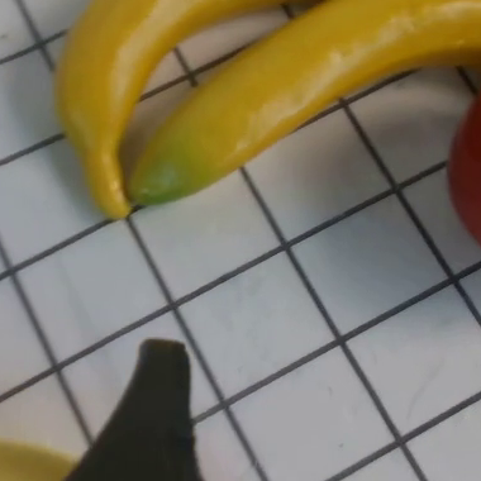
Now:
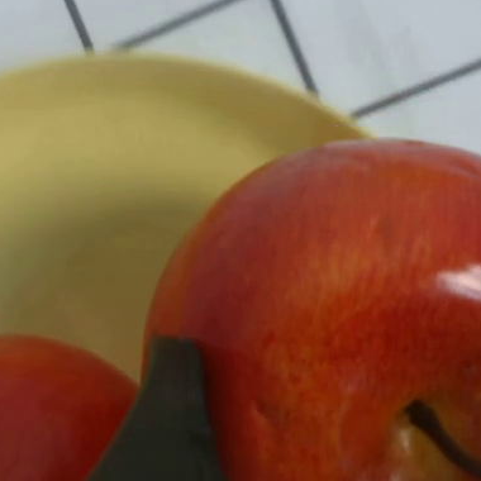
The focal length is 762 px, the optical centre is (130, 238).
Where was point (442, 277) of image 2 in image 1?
out of view
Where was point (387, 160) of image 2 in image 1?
out of view
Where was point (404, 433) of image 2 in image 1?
out of view
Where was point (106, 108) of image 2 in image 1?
out of view
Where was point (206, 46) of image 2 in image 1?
[16, 416]
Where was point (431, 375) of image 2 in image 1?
out of view
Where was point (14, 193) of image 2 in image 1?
out of view
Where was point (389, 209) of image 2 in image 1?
out of view
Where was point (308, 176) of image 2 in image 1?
out of view
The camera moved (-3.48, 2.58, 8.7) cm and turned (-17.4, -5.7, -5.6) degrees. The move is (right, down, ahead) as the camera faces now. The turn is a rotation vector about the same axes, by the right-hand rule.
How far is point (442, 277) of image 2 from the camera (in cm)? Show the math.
Match in image 1: out of view, so can't triangulate
Depth: about 9.8 cm
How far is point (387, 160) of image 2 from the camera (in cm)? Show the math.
Match in image 1: out of view, so can't triangulate
Depth: about 10.9 cm
